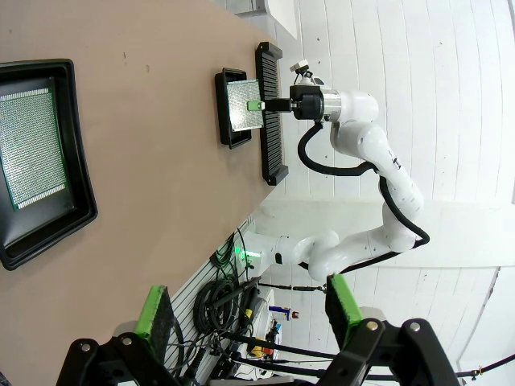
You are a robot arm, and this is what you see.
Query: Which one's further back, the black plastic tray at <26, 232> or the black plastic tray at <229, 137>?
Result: the black plastic tray at <229, 137>
